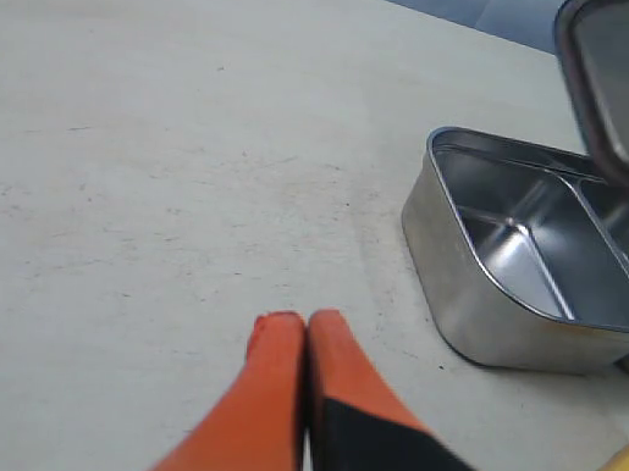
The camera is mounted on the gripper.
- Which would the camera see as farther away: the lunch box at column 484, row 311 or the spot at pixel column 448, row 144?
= spot at pixel column 448, row 144
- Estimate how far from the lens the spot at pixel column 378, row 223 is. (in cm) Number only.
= 37.8
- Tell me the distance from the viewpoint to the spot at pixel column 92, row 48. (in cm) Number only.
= 38.9
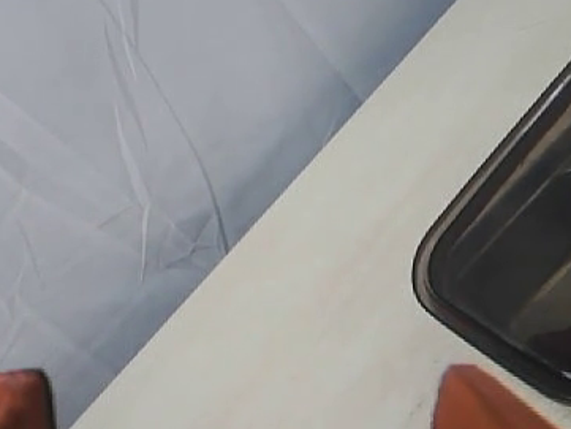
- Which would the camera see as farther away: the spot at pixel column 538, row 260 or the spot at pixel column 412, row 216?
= spot at pixel column 412, row 216
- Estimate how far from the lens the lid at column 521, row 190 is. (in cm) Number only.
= 45.1
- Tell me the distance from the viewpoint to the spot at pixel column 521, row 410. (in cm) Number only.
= 10.3
